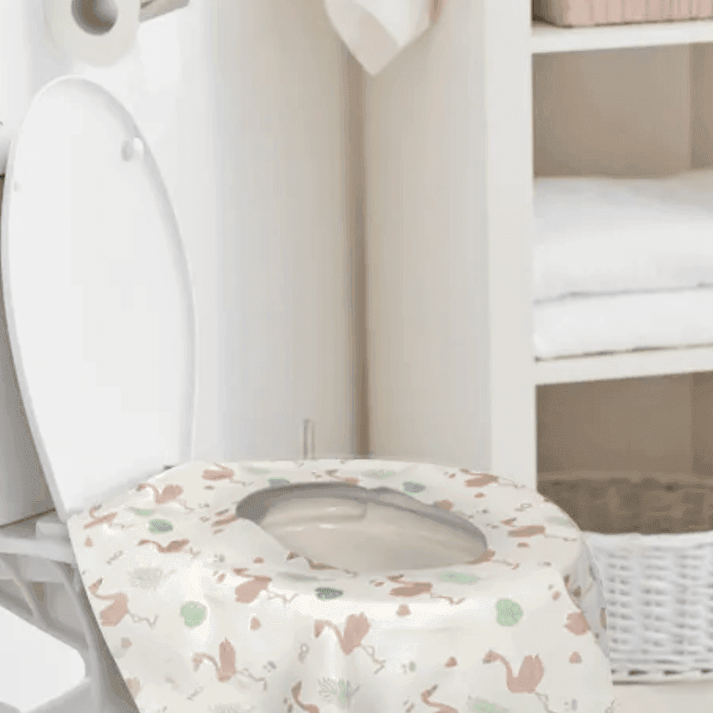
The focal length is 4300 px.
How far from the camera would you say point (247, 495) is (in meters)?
3.88

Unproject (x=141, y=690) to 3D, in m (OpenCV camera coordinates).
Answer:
(-0.18, 0.27, 3.50)

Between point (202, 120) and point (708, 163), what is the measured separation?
36.8 inches

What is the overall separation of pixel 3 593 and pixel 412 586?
511 millimetres

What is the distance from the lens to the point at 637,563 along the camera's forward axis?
4.77 m

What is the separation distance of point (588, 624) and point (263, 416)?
1.07 metres

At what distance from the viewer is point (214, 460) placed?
4.51m

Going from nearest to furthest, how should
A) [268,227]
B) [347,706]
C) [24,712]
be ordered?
[347,706] → [24,712] → [268,227]

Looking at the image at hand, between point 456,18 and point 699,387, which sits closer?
point 456,18

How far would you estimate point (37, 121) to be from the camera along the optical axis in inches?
145

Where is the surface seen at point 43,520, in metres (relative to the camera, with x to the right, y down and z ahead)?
(-0.27, 0.14, 3.69)

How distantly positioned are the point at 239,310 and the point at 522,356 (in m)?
0.36

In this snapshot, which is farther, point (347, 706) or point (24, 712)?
point (24, 712)

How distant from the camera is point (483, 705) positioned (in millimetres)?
3417

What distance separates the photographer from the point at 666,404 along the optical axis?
5.55 metres

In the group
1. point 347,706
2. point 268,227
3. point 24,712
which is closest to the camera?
point 347,706

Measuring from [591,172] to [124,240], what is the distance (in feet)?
5.23

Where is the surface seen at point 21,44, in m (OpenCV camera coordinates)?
(-0.31, -0.29, 4.00)

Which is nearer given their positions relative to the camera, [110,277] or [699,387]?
[110,277]

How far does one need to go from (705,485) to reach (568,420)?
33 cm

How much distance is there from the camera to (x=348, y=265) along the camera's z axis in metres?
5.20

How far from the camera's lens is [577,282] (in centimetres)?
468

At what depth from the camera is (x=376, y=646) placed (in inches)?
134
